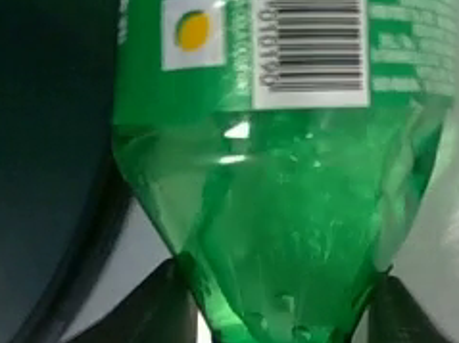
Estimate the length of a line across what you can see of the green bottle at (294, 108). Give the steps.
Real size ≈ 5.2 cm
Opposite edges: (116, 100), (446, 116)
Size in pixels = √((446 - 116)² + (116 - 100)²) = 330 px
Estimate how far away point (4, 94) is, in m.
0.167
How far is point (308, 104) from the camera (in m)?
0.108
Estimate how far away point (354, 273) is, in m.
0.118
